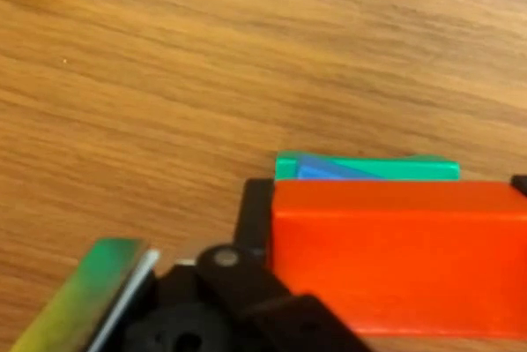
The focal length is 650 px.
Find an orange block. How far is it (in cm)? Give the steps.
Pixel: (411, 264)
Edge pixels: (407, 336), (410, 181)
Apparent span = √((410 − 407)² + (336 − 181)²) = 155 px
Real span ≈ 3.6 cm
Depth = focal length × real span ÷ apparent span = 650 × 3.6 ÷ 155 = 15.1 cm
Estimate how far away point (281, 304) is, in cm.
9.9
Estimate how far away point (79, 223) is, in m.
0.25
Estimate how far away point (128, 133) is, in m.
0.25
